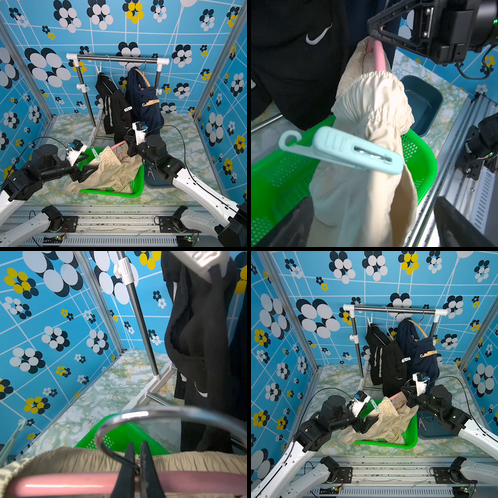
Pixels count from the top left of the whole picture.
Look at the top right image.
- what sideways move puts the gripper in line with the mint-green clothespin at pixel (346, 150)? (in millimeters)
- Left by 14 millimeters.
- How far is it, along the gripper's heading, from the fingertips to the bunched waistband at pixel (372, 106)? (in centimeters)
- Roughly 4 centimeters.
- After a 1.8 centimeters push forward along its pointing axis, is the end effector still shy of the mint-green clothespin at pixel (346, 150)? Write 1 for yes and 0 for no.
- 0
